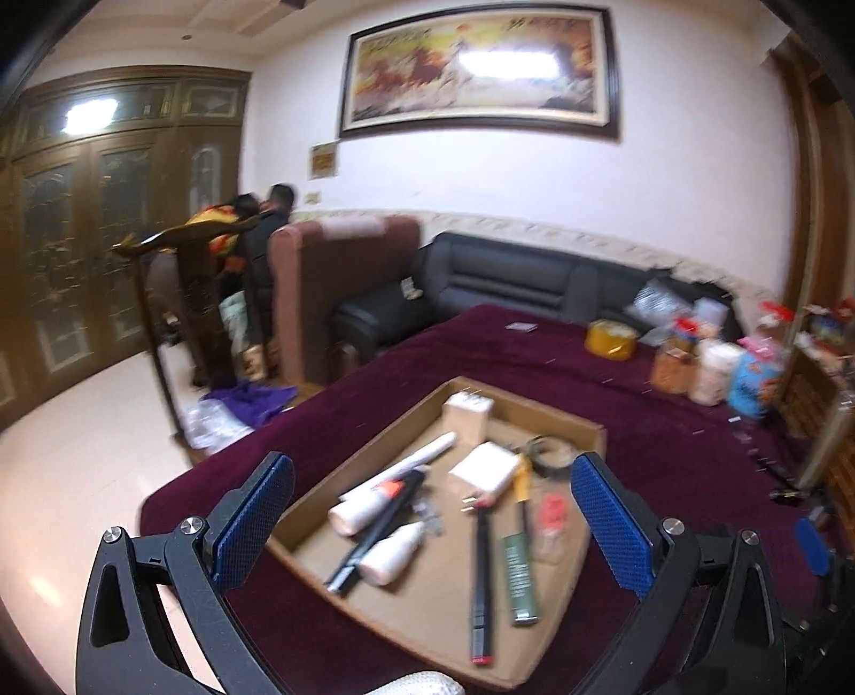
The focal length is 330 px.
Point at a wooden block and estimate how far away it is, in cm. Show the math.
Location: (468, 415)
Edges: (460, 440), (470, 392)
Apparent size = sqrt((470 - 460)^2 + (440 - 392)^2) = 49 px
Real size ≈ 5.6 cm
Distance = focal length * real size / apparent size = 330 * 5.6 / 49 = 37.7 cm
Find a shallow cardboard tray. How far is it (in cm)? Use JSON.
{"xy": [540, 408], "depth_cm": 37.5}
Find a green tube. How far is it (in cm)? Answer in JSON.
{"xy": [520, 578], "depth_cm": 20.0}
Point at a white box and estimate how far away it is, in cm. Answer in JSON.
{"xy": [489, 471], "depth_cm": 29.0}
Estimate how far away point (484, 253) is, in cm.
163.7
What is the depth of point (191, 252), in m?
0.648
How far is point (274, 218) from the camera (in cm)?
135.7
